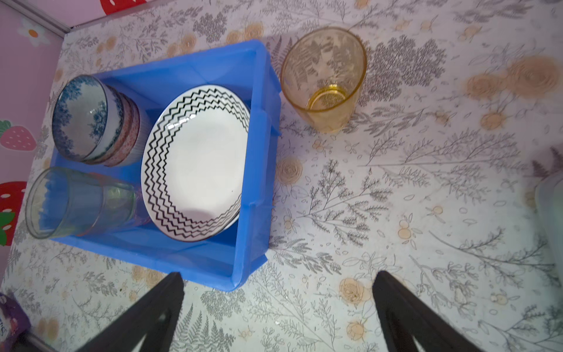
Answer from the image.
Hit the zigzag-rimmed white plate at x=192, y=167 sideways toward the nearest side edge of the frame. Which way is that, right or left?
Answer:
left
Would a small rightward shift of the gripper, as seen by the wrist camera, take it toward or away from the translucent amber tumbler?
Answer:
toward
